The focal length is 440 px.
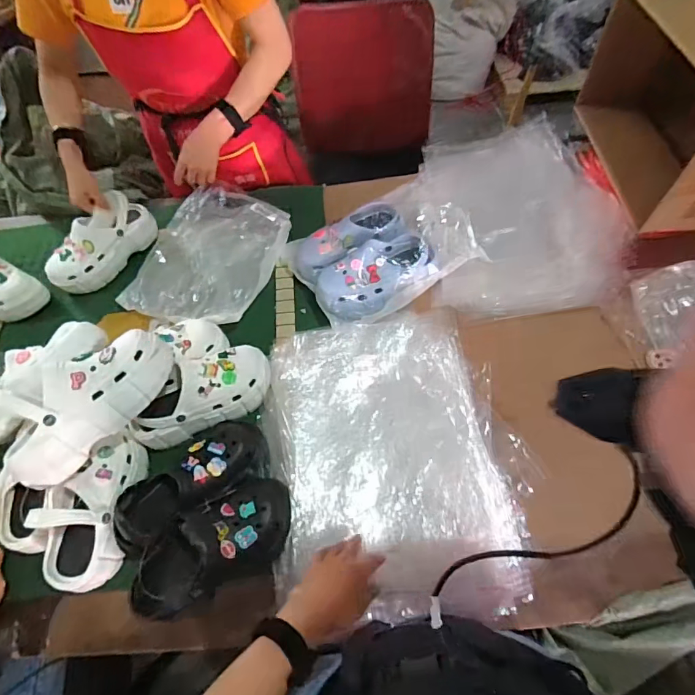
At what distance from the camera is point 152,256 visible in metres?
0.924

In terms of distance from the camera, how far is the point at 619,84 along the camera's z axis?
2.606ft

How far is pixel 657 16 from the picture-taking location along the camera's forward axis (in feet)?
2.369

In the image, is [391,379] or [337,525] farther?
[391,379]

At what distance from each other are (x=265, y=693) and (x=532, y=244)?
2.814ft

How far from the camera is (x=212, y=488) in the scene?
64.3 centimetres

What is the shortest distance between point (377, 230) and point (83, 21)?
1.936ft

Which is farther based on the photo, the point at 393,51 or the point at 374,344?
the point at 393,51

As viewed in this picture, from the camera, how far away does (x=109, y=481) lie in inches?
26.17

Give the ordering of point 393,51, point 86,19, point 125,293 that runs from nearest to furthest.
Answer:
point 86,19 < point 125,293 < point 393,51

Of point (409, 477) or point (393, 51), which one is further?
point (393, 51)

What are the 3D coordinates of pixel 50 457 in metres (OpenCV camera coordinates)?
(-0.407, 0.151, 0.597)

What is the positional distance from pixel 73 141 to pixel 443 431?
90.1 cm

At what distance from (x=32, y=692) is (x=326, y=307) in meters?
0.802

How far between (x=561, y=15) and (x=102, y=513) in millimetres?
2322

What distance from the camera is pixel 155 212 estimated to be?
1041 millimetres

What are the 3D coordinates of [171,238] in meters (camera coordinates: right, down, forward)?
(-0.370, -0.228, 0.915)

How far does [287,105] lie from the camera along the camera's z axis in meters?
1.395

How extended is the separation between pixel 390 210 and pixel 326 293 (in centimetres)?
22.1

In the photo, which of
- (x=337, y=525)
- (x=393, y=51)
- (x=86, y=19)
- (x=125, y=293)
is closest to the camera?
(x=337, y=525)

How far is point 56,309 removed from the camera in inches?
38.11

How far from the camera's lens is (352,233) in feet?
2.762

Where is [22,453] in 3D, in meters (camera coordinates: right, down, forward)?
(-0.444, 0.144, 0.595)
